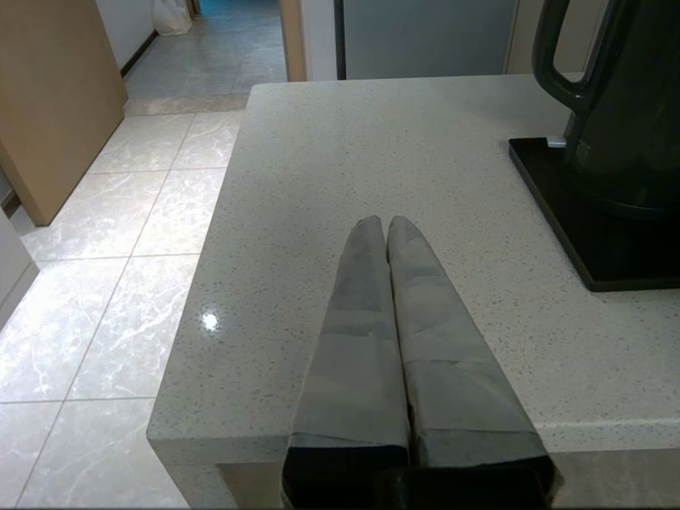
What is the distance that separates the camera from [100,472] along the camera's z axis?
4.174 ft

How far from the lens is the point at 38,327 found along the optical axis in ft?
5.45

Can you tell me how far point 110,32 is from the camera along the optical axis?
3402 mm

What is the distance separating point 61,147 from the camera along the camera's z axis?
227.3 cm

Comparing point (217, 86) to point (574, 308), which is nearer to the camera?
point (574, 308)

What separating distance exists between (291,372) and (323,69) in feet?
6.66

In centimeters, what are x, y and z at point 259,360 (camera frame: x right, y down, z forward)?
(-6.3, 8.4, 38.6)

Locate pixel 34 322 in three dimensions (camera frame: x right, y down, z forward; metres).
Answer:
(-1.050, 0.234, 1.679)

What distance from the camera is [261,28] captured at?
4504 mm

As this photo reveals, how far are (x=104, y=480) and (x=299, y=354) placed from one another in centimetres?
115.8

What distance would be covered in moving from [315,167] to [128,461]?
1086 mm

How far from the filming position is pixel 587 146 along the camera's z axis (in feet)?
1.62

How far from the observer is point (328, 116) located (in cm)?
71.5

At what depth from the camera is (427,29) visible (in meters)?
1.76

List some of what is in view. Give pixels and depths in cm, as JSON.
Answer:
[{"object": "counter", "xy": [346, 156], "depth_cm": 62.3}, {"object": "tiled floor", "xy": [106, 299], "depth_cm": 175.3}, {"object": "tray", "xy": [647, 262], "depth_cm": 43.6}]

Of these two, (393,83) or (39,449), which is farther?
(39,449)

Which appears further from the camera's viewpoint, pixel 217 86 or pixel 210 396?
pixel 217 86

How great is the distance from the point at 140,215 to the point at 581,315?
206.6 cm
